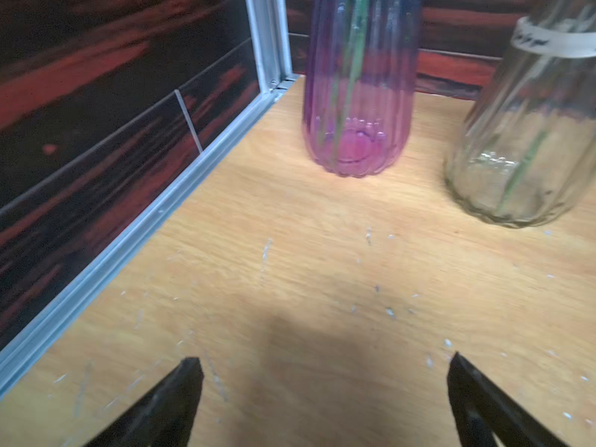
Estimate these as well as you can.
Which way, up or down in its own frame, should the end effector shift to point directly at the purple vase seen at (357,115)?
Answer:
Move the gripper up.
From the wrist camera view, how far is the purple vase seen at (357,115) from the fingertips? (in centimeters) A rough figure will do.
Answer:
I estimate 18 cm.
